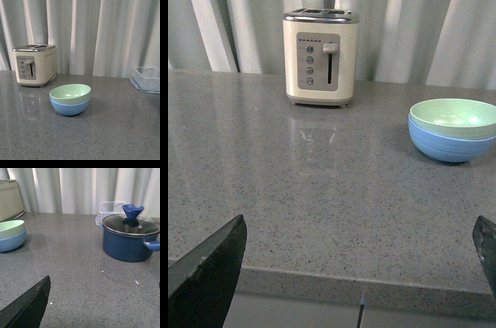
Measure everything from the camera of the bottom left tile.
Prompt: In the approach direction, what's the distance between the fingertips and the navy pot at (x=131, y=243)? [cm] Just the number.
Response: 23.1

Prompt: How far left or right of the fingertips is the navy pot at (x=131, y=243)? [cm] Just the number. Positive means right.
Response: +9.5

